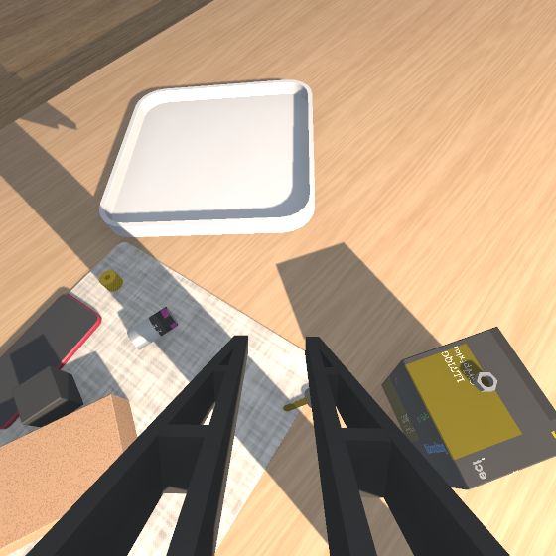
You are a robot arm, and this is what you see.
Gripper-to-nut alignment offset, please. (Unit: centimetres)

right 15.7 cm; down 8.8 cm

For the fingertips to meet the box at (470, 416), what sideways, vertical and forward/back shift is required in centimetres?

right 13.8 cm; down 11.0 cm; forward 10.8 cm

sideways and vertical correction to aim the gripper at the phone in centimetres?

left 27.4 cm; down 13.4 cm

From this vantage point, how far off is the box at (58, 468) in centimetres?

30.8 cm

